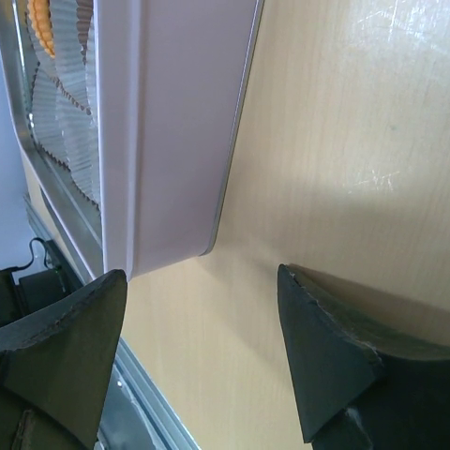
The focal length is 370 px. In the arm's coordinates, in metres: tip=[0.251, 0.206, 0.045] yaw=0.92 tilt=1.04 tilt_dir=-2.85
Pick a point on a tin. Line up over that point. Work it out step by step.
Tin: at (167, 123)
Spot straight below the gripper: (255, 257)
Error right in the image: about -0.010 m
Error up in the image: about 0.059 m
Image right, in the arm's axes = (cos(yaw), sin(yaw)) = (cos(0.92), sin(0.92)) = (0.606, 0.796)
Image up, in the arm's axes = (-sin(yaw), cos(yaw)) = (-0.796, 0.606)
Move = error right * image right + error up * image up = -0.010 * (0.606, 0.796) + 0.059 * (-0.796, 0.606) = (-0.053, 0.028) m
New position = tip + move = (0.251, 0.206) + (-0.053, 0.028) = (0.198, 0.234) m
Distance to move = sqrt((-0.053)^2 + 0.028^2) = 0.060 m
Lined up before the move (within 0.02 m)? 0.060 >= 0.02, so no
